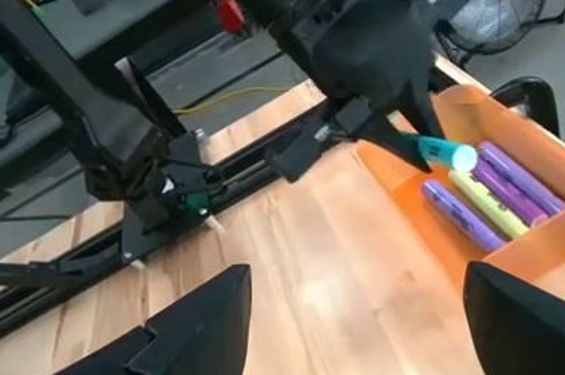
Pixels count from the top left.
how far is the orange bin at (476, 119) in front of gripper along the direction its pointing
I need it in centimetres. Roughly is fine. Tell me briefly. 36 centimeters ahead.
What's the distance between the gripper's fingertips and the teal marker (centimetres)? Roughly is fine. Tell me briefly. 24 centimeters away.
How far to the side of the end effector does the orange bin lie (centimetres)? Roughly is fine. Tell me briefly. 14 centimeters right or so.
